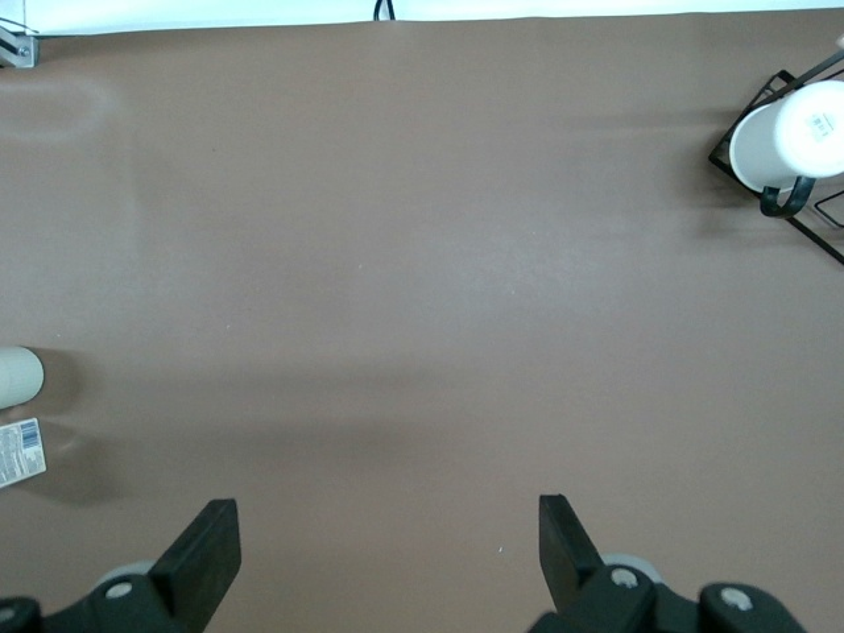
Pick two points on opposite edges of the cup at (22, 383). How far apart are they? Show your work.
Real size ≈ 7.2 cm
Edge pixels: (22, 347), (22, 404)
Size in the image = 404 - 347 = 57 px
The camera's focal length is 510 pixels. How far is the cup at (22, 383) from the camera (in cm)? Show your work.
Depth = focal length · real size / size in the image = 510 · 7.2 / 57 = 64.4 cm
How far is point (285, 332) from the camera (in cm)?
64.6
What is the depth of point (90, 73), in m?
0.65
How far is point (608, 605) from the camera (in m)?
0.10
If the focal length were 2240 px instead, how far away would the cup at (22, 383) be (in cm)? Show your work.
Depth = focal length · real size / size in the image = 2240 · 7.2 / 57 = 282.9 cm
